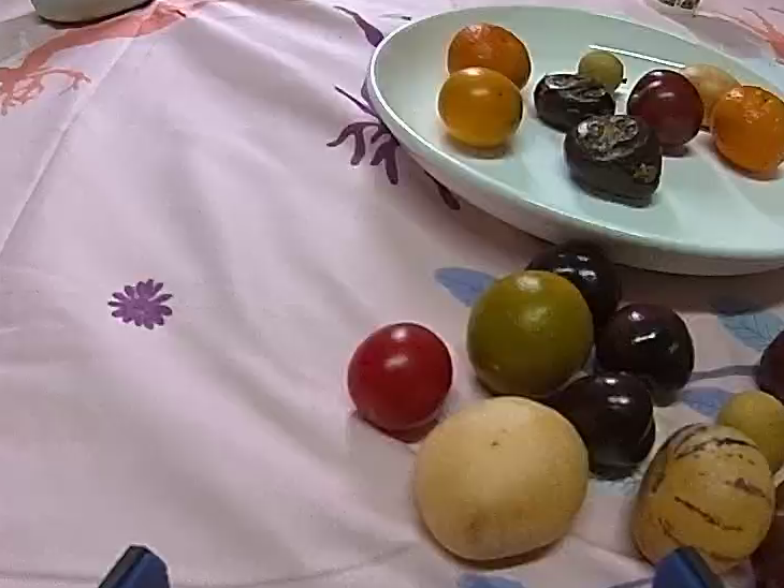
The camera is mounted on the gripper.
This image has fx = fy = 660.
Q: On the screen, to get to the pale yellow round fruit at (501, 475), which vertical direction does the white plate at (715, 219) need to take?
A: down
Q: If the pale yellow round fruit at (501, 475) were pushed to the white plate at (715, 219), would it move closer to the viewer or farther from the viewer?
A: farther
Q: With the white plate at (715, 219) as the goal, is the required motion of the pale yellow round fruit at (501, 475) to the left or to the right in the image?
A: right
Q: Quick one: the pale yellow round fruit at (501, 475) wider than 4 inches?
A: nope
